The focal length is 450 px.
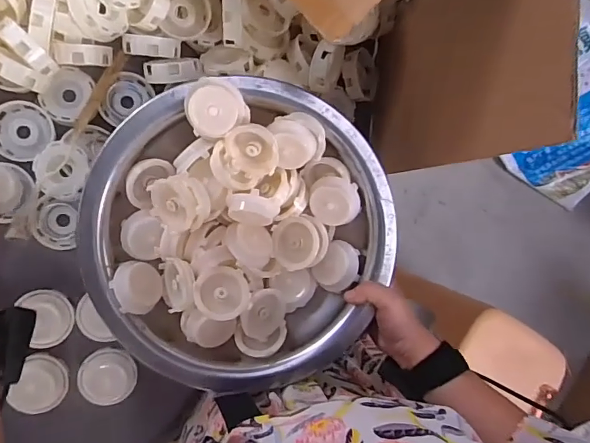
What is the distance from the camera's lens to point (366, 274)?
0.455 metres

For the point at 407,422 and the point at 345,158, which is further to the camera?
the point at 345,158

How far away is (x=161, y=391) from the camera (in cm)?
59.2

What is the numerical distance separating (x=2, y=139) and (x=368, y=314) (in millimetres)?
422

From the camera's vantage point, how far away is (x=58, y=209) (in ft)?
1.545

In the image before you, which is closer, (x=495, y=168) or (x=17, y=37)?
(x=17, y=37)

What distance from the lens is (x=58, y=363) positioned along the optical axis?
0.471 meters

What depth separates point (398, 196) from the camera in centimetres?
140.3

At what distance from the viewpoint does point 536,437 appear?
39.6cm

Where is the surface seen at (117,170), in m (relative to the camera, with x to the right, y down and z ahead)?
(-0.169, -0.048, 0.417)

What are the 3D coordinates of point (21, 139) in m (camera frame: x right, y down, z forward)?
(-0.292, -0.087, 0.464)

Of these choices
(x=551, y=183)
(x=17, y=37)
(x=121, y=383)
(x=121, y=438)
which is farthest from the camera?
(x=551, y=183)

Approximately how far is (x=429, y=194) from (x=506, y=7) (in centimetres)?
107.0

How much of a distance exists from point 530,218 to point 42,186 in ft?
3.807

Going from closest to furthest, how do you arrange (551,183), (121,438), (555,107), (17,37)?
(555,107), (17,37), (121,438), (551,183)

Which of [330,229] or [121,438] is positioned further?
[121,438]

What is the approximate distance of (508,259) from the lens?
130.9 centimetres

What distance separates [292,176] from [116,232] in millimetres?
181

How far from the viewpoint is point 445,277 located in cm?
145.4

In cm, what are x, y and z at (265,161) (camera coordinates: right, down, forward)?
(-2.9, -5.8, 42.9)

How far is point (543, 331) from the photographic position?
138.3 centimetres

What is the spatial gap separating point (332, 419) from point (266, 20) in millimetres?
405

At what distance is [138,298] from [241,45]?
0.926ft
